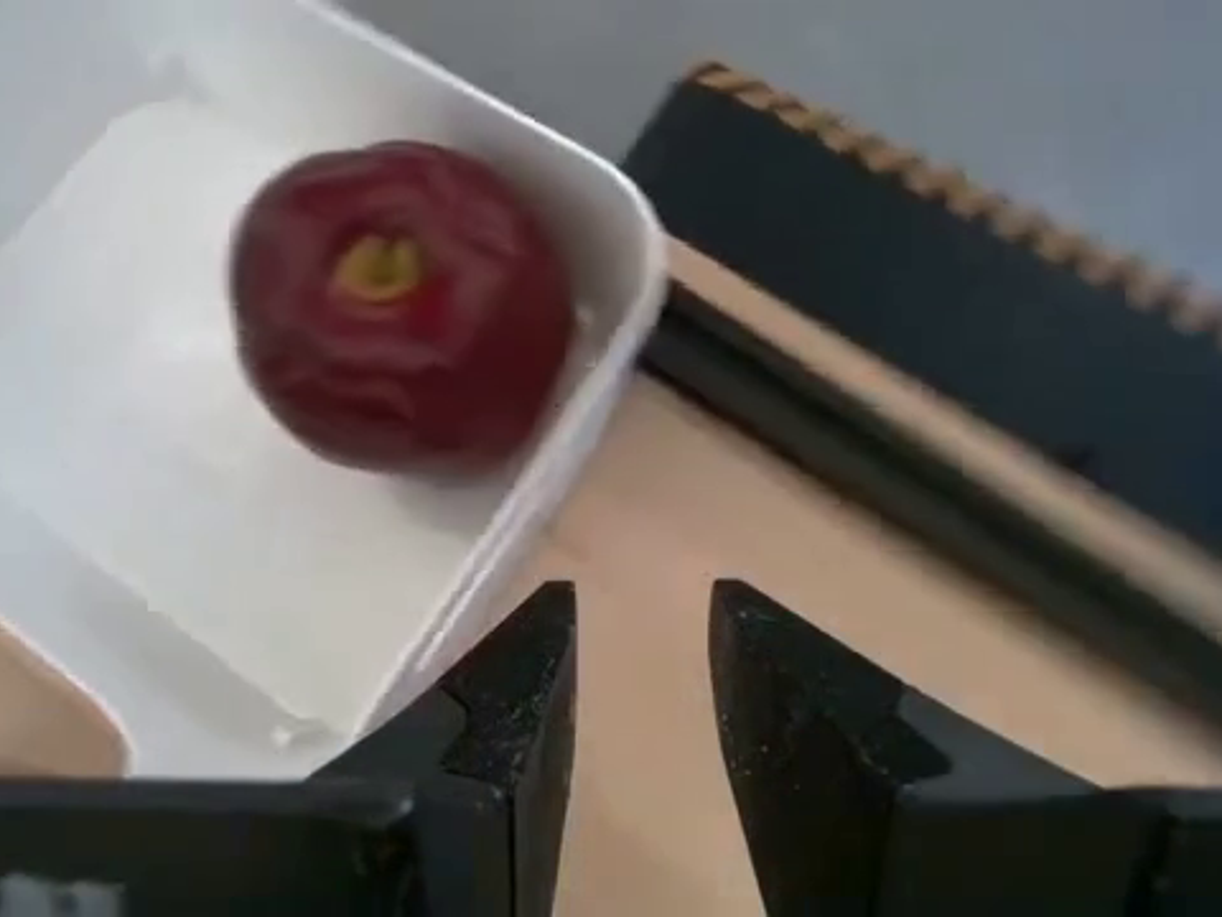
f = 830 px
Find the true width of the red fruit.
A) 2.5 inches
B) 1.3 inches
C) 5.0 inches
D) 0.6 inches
A
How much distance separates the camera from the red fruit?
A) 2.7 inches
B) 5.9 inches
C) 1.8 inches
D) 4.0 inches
B
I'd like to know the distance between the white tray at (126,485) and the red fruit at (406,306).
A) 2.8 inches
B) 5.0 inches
B
